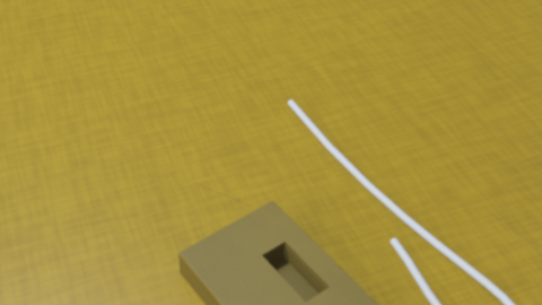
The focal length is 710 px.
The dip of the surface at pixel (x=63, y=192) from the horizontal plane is 0°.
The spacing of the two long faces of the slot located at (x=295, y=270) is 1.2 cm.
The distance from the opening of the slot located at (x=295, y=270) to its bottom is 1.0 cm.
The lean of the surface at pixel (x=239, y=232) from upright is 90°.
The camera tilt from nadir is 45°.
